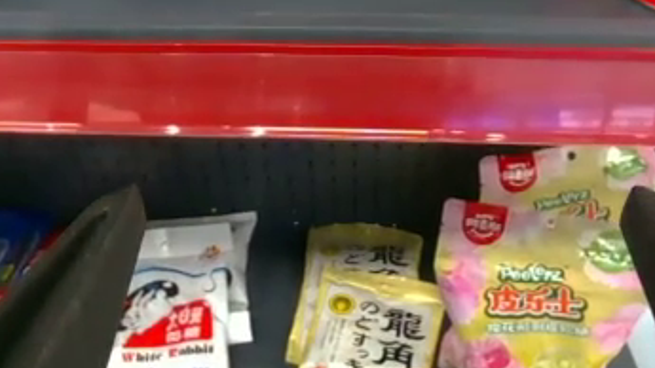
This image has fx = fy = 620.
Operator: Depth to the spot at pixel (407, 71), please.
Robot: Approx. 26.2 cm.
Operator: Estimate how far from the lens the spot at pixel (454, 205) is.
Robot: Approx. 52.4 cm.
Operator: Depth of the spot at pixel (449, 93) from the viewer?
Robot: Approx. 26.4 cm.
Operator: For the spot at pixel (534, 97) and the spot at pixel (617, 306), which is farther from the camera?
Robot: The spot at pixel (617, 306).
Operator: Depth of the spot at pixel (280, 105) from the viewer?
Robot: Approx. 27.0 cm.
